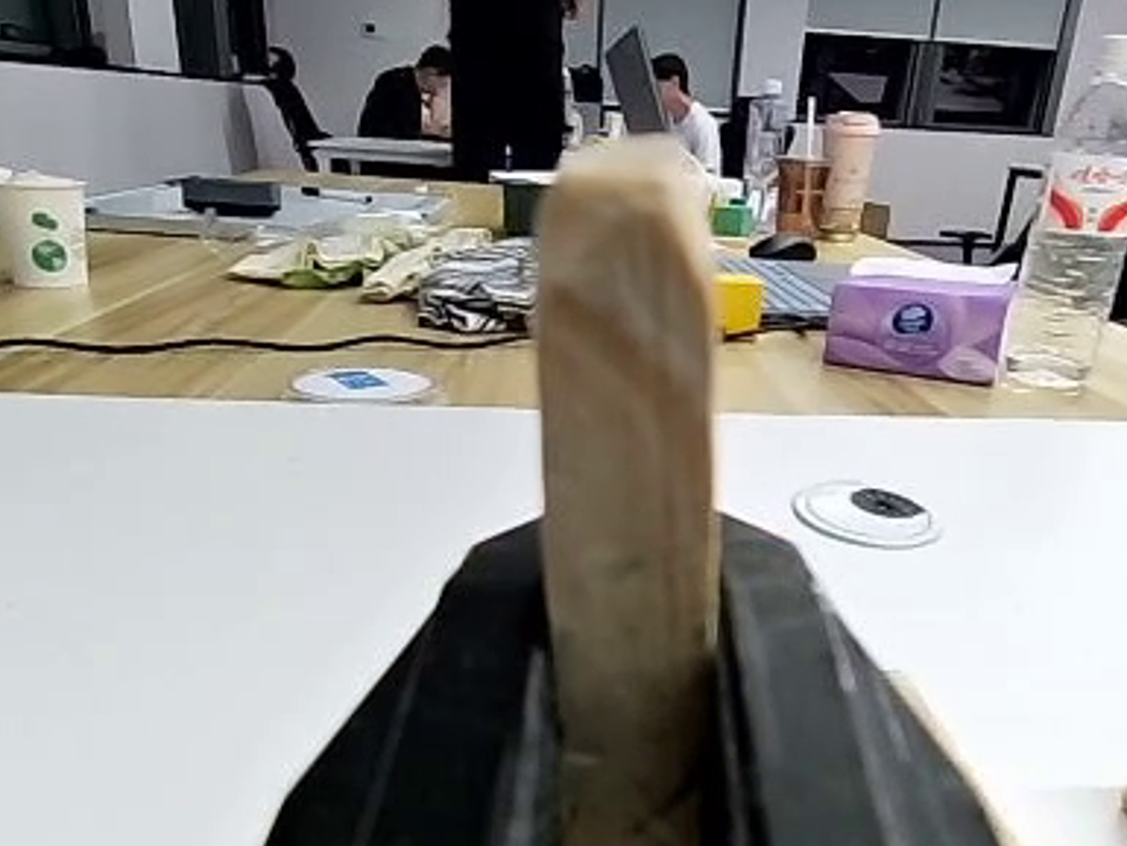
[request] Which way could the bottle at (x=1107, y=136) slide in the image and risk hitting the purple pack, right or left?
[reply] left
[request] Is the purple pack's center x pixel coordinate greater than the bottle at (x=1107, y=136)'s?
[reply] no
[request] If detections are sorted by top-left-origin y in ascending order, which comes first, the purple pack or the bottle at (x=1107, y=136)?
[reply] the bottle
